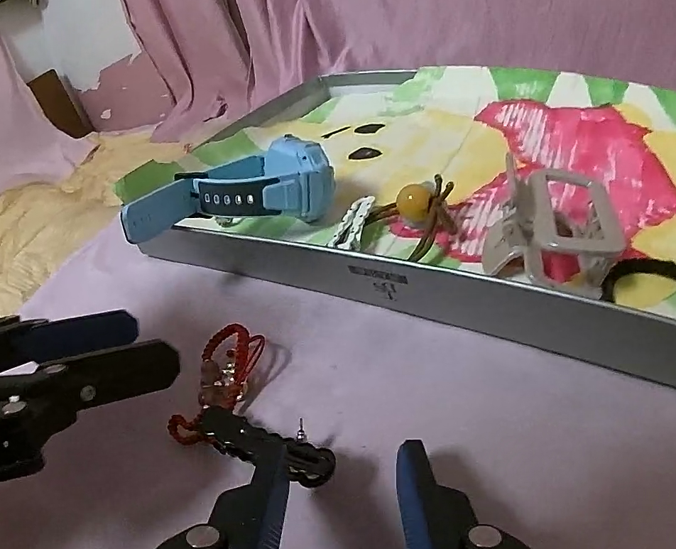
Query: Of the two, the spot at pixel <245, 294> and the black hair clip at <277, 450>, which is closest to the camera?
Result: The black hair clip at <277, 450>.
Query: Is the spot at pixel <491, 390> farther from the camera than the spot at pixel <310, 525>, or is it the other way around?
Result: The spot at pixel <491, 390>.
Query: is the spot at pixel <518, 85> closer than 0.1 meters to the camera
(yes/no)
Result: No.
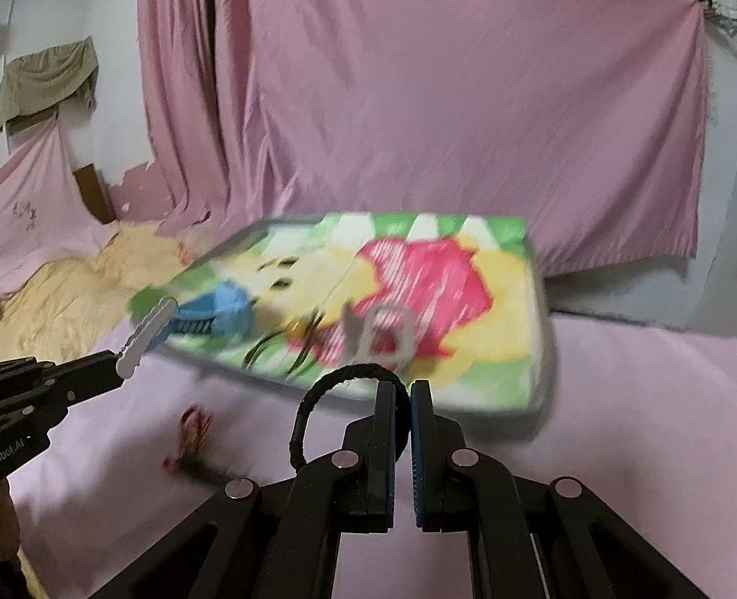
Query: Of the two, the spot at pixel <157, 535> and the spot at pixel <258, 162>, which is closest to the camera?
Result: The spot at pixel <157, 535>.
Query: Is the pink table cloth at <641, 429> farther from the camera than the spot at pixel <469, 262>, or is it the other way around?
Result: The spot at pixel <469, 262>.
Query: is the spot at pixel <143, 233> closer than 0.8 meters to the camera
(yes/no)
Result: No.
